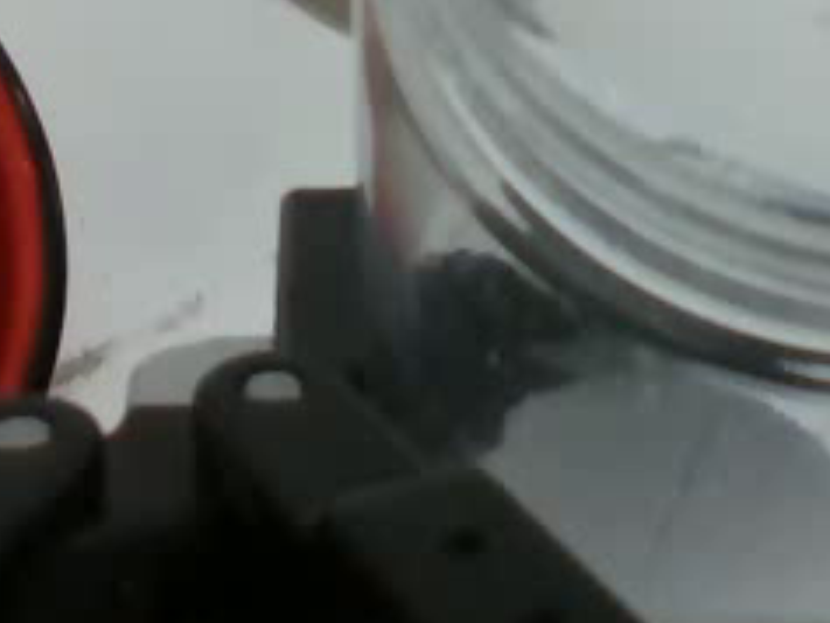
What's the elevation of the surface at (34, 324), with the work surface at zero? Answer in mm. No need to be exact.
61mm.
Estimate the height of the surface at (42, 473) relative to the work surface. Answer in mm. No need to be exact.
247mm.
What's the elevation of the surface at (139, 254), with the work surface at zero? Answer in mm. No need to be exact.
0mm.
